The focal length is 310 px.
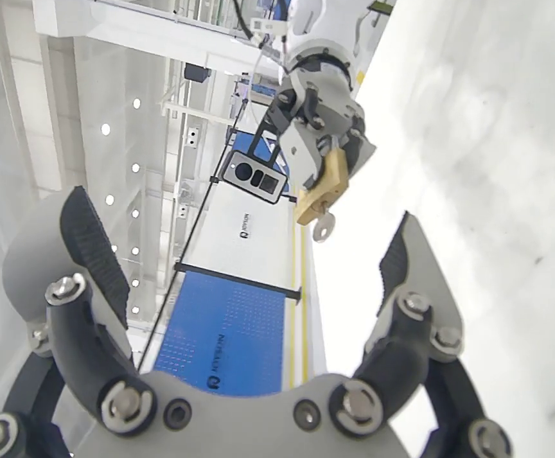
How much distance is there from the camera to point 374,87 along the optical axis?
1.930 ft

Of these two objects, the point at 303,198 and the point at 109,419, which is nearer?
the point at 109,419

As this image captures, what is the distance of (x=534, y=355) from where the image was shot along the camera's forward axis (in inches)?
8.08

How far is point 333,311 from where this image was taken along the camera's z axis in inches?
21.34

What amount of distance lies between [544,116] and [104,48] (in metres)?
5.161

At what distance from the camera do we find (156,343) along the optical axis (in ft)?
7.325

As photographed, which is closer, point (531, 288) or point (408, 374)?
point (408, 374)

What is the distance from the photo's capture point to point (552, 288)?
0.204 m

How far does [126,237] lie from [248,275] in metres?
3.800

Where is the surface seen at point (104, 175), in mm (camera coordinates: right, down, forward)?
(-2835, -860, 4739)

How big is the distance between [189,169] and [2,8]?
3265mm

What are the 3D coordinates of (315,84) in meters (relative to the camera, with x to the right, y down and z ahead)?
(0.031, -0.116, 0.241)

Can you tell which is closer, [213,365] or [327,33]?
[327,33]

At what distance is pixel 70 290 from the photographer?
0.072m

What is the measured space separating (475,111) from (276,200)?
0.221m

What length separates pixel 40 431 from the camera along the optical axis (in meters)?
0.066

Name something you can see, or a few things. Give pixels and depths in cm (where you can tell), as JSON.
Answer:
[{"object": "small silver key", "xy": [323, 228]}, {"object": "padlock", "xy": [325, 184], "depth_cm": 18.5}]

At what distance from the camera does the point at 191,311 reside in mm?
2443
